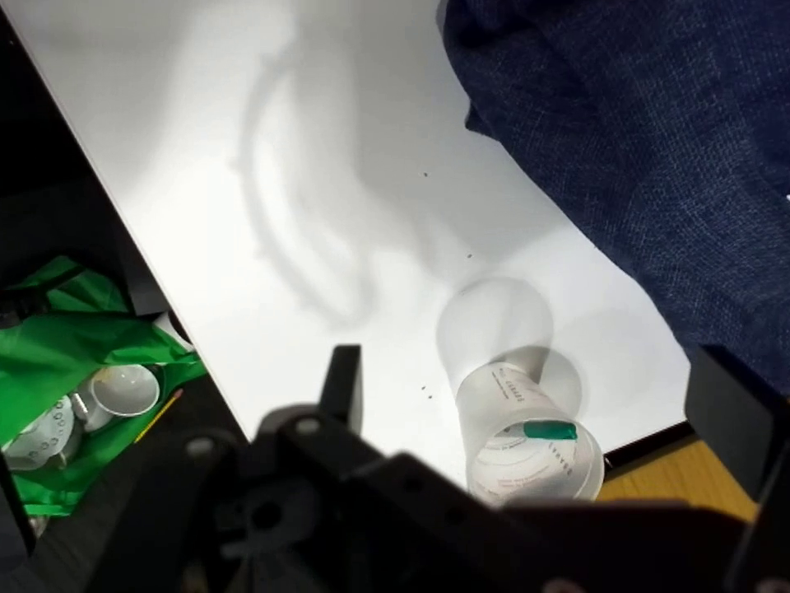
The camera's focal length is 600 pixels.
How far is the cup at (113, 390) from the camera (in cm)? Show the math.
Real size ≈ 10.4 cm
Edges: (105, 367), (122, 416)
Size in the image = √((122 - 105)² + (416 - 367)²) = 52 px
Distance = focal length × real size / size in the image = 600 × 10.4 / 52 = 120.0 cm
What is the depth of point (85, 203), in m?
1.183
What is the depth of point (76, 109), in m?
0.400
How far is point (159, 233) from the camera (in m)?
0.427
